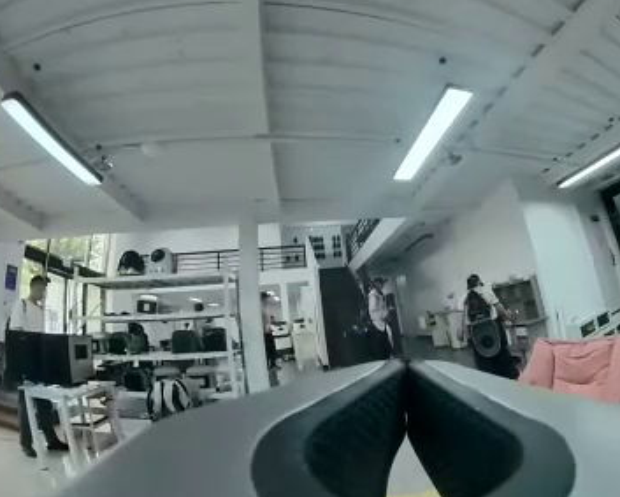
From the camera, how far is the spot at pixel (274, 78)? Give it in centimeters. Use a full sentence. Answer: From the lens, the spot at pixel (274, 78) is about 177.9 centimeters away.
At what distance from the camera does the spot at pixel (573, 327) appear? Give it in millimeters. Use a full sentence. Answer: The spot at pixel (573, 327) has a depth from the camera of 2202 millimeters.
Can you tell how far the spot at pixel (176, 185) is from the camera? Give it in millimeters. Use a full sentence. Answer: Along the camera's viewing axis, the spot at pixel (176, 185) is 3206 millimeters out.
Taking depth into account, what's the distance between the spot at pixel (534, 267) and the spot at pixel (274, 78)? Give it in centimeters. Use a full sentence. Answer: distance from the spot at pixel (534, 267) to the spot at pixel (274, 78) is roughly 366.5 centimeters
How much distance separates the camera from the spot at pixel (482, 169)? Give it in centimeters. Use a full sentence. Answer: The camera is separated from the spot at pixel (482, 169) by 289.1 centimeters.
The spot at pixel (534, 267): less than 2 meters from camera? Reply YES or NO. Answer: NO.
